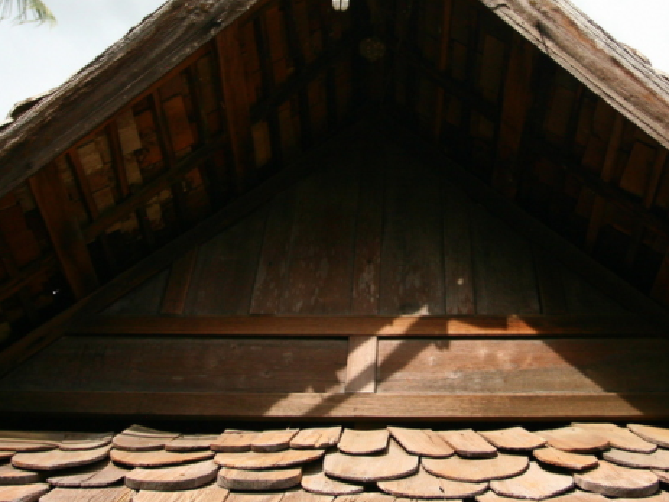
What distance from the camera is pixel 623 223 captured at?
336cm

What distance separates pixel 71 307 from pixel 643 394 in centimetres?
284

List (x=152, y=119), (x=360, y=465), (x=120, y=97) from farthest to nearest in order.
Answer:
(x=152, y=119)
(x=120, y=97)
(x=360, y=465)

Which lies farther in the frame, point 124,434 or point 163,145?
point 163,145

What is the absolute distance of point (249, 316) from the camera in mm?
3628

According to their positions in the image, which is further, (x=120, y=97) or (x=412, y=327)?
(x=412, y=327)

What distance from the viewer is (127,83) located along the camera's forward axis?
2.90 m

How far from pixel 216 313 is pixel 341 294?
0.65 metres

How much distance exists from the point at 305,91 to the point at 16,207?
167 cm

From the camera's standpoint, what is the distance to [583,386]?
317cm

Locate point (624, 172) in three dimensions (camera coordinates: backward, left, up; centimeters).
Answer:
(-317, -137, 37)

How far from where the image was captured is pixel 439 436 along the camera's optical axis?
279 cm

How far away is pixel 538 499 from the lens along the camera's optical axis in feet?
7.00

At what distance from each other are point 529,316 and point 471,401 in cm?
58

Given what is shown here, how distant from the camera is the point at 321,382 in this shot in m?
3.32

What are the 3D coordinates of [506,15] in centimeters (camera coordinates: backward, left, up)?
(-281, -73, 99)

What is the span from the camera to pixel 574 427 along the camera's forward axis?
2942 millimetres

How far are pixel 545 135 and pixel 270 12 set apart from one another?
1538 millimetres

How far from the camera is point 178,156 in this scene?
12.2 feet

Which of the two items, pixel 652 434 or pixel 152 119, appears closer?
pixel 652 434

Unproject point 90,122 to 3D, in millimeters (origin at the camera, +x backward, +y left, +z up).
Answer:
(-2882, 983, 530)

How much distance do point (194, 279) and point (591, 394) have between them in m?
2.10

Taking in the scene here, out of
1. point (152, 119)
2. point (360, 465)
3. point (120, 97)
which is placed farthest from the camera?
point (152, 119)
